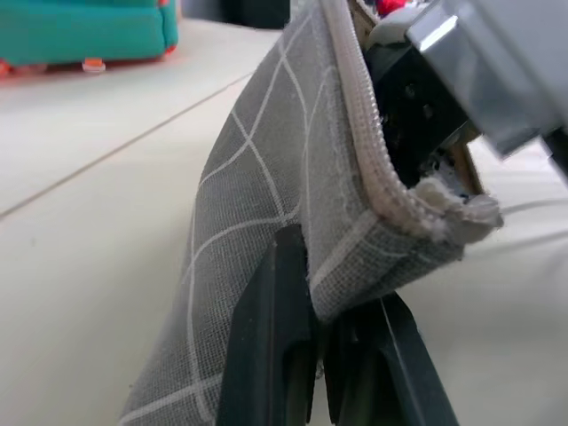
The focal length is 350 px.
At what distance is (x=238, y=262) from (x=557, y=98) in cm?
8.3

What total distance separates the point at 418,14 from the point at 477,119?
33 millimetres

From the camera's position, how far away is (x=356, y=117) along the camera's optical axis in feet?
0.211

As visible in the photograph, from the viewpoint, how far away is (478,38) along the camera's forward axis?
77 millimetres

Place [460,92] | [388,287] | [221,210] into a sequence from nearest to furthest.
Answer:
[388,287] → [460,92] → [221,210]

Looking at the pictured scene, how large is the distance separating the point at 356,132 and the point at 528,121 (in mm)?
45

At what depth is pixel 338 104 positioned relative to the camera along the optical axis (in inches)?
2.74

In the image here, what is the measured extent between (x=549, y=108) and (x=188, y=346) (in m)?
0.098

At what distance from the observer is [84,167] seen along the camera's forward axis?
0.824ft

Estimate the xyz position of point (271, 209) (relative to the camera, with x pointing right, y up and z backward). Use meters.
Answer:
(-0.004, 0.001, -0.104)

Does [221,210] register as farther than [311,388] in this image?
Yes

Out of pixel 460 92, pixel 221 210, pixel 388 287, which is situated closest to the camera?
pixel 388 287

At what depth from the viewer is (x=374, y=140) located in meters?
0.060

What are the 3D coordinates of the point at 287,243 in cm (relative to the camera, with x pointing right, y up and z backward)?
(0.1, -0.6, -7.6)

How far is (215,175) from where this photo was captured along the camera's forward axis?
0.132 m

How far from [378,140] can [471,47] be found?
40 mm

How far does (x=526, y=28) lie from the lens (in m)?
0.073

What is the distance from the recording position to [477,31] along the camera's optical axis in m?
0.077

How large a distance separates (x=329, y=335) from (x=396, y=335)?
12 mm

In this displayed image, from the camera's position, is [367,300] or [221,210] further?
[221,210]

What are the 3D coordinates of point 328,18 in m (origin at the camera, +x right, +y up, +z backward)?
(0.012, 0.054, -0.095)

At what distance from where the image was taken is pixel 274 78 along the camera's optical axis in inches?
4.75

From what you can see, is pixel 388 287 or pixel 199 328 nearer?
pixel 388 287
